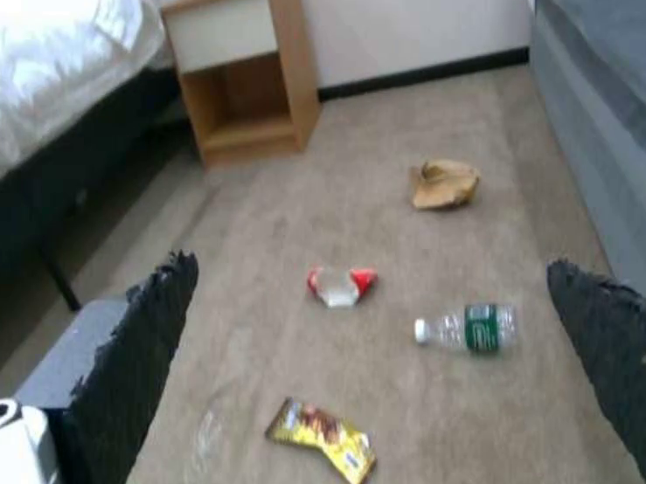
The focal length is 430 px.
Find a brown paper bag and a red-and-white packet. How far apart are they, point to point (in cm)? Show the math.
Brown paper bag: pixel (443, 183), depth ≈ 108.6 cm
Red-and-white packet: pixel (343, 285), depth ≈ 92.6 cm
Offset in the image plane ≈ 32.3 cm
Depth offset = 108.6 - 92.6 = 16.0 cm
Distance = sqrt(offset in the image plane^2 + depth offset^2) = sqrt(32.3^2 + 16.0^2) = 36.0 cm
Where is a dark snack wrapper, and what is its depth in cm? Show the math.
Position in the image: (323, 439)
Edge pixels: (277, 412), (373, 468)
Apparent span = sqrt((373 - 277)^2 + (468 - 412)^2) = 111 px
Physical span ≈ 19.4 cm
Depth = focal length * physical span / apparent span = 430 * 19.4 / 111 = 75.2 cm
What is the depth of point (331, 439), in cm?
69.3
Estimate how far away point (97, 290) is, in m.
1.205
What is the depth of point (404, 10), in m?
1.641
